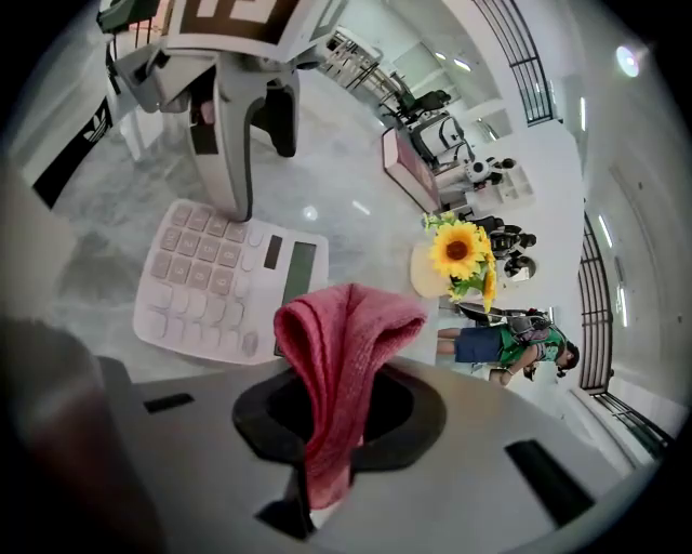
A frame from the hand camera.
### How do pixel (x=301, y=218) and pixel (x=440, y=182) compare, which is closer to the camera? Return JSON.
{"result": "pixel (x=301, y=218)"}

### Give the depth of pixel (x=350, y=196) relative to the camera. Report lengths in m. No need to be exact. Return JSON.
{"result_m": 0.25}

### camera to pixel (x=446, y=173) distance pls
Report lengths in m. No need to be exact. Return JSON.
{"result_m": 2.94}

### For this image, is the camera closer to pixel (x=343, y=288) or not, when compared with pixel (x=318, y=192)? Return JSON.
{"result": true}

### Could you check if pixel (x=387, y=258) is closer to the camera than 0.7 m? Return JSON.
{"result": true}

